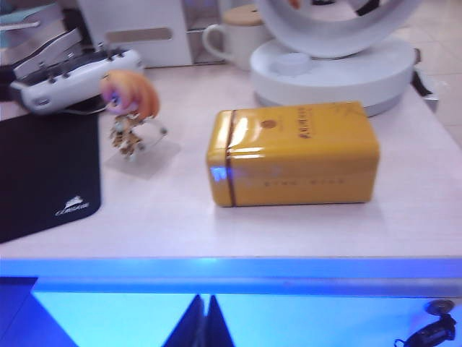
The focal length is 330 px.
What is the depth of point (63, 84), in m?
0.43
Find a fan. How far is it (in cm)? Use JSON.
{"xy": [332, 69], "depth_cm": 38.6}
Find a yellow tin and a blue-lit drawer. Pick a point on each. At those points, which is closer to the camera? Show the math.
Yellow tin: pixel (292, 153), depth ≈ 25.2 cm
Blue-lit drawer: pixel (289, 311), depth ≈ 30.5 cm
Depths: 25.2 < 30.5
Answer: yellow tin
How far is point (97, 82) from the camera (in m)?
0.45
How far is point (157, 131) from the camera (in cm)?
41.8
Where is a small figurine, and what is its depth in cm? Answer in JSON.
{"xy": [128, 108], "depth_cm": 32.0}
